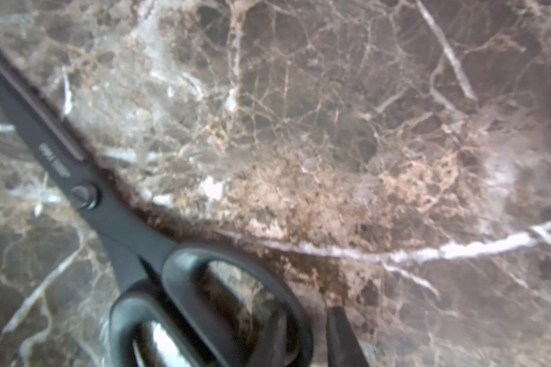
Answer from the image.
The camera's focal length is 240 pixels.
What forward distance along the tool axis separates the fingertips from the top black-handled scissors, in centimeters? Approx. 0.8cm
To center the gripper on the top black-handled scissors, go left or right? Left
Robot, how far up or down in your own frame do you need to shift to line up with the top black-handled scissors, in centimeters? Up: 2.0cm
